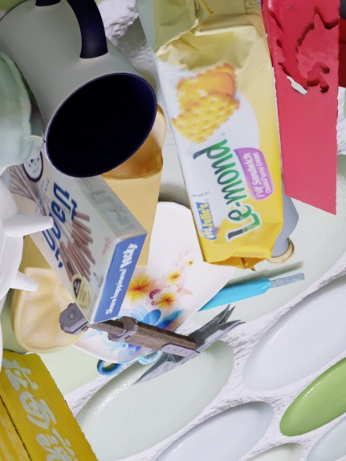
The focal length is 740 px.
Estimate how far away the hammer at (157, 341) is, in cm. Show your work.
Edges: (89, 327), (243, 322)
Physical size across the line of sight ≈ 15.0 cm
Size in pixels = √((243 - 89)² + (327 - 322)²) = 154 px
Distance from the camera = focal length × physical size / size in pixels = 740 × 15.0 / 154 = 72.1 cm
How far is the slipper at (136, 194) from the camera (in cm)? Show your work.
Edges: (165, 118), (16, 343)
Physical size across the line of sight ≈ 22.7 cm
Size in pixels = √((165 - 16)² + (343 - 118)²) = 270 px
Distance from the camera = focal length × physical size / size in pixels = 740 × 22.7 / 270 = 62.2 cm
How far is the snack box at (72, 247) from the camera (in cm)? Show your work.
Edges: (15, 166), (117, 316)
Physical size across the line of sight ≈ 12.9 cm
Size in pixels = √((117 - 15)² + (316 - 166)²) = 181 px
Distance from the camera = focal length × physical size / size in pixels = 740 × 12.9 / 181 = 52.7 cm
